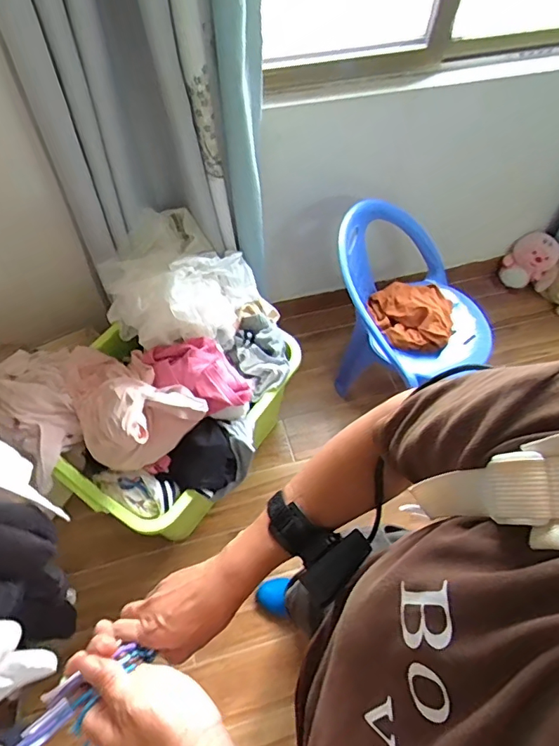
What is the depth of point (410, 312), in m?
1.36
